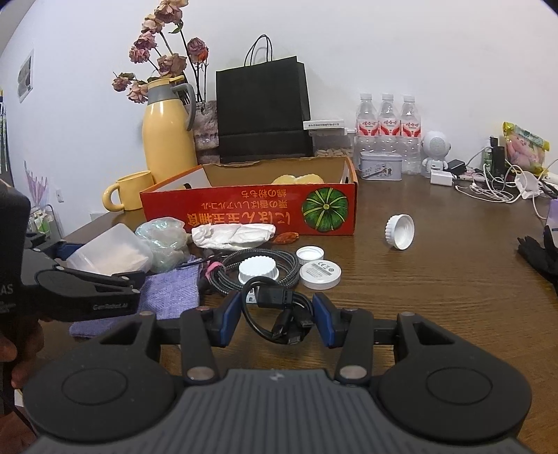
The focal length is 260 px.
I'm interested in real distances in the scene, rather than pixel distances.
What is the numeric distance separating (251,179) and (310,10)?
56.8 cm

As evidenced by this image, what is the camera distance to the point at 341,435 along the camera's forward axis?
36 mm

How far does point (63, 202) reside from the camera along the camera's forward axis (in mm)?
1266

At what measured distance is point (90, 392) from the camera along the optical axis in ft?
0.127

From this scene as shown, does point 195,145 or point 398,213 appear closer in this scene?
point 398,213

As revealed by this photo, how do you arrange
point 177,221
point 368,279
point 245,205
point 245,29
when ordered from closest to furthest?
point 368,279
point 177,221
point 245,205
point 245,29

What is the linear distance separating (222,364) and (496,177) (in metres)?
0.806

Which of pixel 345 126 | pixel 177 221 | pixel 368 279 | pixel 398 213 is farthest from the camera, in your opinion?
pixel 345 126

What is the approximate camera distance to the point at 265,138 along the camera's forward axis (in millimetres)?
667

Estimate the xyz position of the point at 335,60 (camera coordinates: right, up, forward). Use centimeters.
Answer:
(16.4, 49.8, 61.8)

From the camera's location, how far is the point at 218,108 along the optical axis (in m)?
0.673

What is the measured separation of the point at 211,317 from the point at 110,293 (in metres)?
0.111

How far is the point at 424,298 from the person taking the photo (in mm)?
206

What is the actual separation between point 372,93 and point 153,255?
27.19 inches

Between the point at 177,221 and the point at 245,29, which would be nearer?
the point at 177,221

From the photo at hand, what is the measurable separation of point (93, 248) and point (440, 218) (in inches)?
18.80

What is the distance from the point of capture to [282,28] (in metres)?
0.610

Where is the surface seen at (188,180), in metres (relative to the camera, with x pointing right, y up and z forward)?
(-0.186, 0.110, 0.511)

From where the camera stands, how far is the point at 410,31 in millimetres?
507

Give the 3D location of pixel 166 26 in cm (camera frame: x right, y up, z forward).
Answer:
(-41.1, 76.1, 66.3)

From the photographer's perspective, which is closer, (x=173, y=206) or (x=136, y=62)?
(x=173, y=206)

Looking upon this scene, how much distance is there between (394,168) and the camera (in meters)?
0.584

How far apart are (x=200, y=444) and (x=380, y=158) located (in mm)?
647
